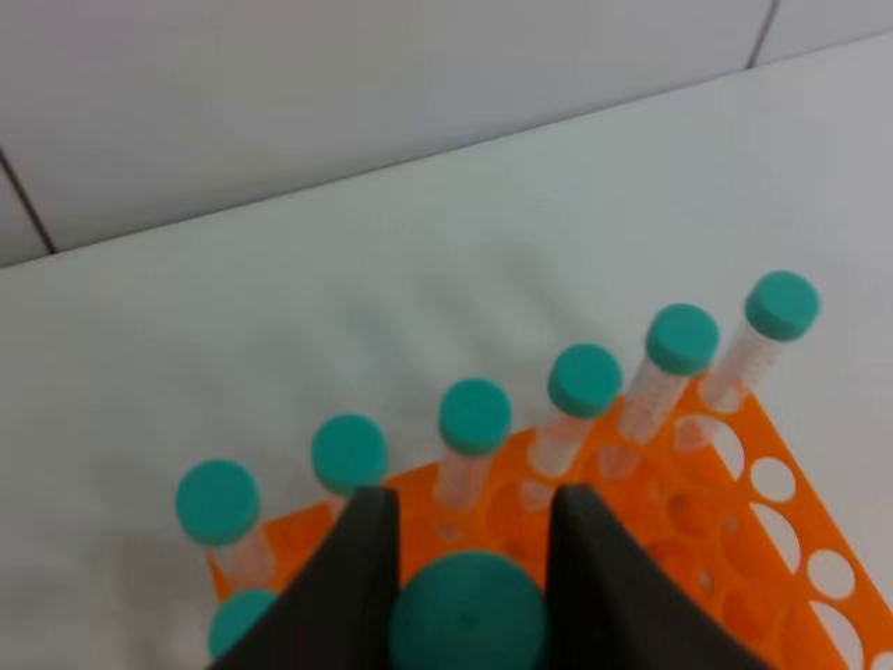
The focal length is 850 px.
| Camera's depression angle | 57° |
